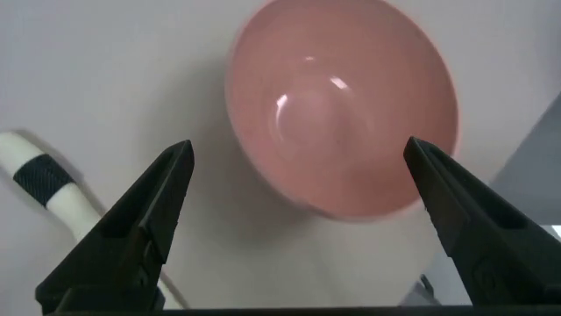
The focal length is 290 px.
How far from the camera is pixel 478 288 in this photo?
80 mm

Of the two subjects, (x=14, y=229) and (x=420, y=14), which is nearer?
(x=14, y=229)

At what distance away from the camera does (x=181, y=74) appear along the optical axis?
235mm

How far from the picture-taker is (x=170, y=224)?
9.9 cm

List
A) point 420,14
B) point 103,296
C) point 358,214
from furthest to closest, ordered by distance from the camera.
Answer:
point 420,14, point 358,214, point 103,296

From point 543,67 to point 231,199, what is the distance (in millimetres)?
397

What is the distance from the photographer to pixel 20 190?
0.623ft

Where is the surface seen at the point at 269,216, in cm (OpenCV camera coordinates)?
(-0.9, 4.3, 22.0)

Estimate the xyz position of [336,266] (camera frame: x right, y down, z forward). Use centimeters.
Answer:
(4.3, 8.2, 22.1)

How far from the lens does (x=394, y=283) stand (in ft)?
0.75

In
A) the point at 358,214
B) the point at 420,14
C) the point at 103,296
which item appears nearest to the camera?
the point at 103,296

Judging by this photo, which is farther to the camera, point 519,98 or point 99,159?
point 519,98

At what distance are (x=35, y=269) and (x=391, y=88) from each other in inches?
10.76

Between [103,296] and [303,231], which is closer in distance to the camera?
[103,296]

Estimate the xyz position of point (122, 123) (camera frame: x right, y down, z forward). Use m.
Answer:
(-0.120, -0.028, 0.215)

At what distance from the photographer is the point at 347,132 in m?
0.24

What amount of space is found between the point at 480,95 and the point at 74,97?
14.95 inches

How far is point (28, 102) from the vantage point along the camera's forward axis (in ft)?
0.67

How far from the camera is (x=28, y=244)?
0.18 m

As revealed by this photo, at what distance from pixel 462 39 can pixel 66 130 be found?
39.5 centimetres

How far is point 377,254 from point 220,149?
15.2 cm

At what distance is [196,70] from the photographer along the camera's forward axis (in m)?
0.24

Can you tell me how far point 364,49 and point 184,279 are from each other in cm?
21.1
